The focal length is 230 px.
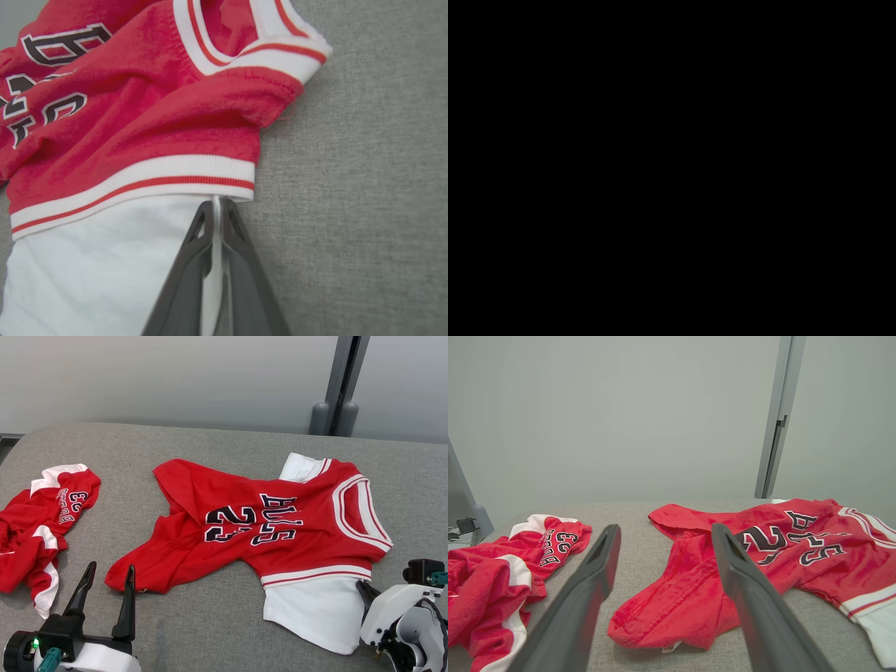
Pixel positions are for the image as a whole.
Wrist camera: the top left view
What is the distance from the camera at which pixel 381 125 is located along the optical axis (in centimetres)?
9.9

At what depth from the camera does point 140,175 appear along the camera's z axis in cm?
10.6

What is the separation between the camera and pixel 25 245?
12.5 cm

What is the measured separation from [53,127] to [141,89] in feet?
0.195

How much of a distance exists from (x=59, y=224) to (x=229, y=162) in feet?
0.331

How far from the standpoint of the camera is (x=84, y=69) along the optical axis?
0.127 meters

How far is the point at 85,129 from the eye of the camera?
135 millimetres

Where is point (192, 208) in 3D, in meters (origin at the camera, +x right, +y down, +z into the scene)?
(-0.014, 0.018, 0.098)

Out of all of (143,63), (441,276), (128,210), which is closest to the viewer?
(441,276)

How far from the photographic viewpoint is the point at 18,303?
0.114 meters

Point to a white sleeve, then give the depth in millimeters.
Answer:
[102, 261], 108 millimeters

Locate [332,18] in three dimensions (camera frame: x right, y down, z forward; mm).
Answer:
(59, -81, 125)

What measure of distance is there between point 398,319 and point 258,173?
6.9 centimetres

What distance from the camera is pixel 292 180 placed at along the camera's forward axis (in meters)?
0.101

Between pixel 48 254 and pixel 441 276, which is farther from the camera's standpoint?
pixel 48 254

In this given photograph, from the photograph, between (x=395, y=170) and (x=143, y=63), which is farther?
(x=143, y=63)

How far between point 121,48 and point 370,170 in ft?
0.458

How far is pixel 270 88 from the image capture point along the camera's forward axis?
0.091 metres
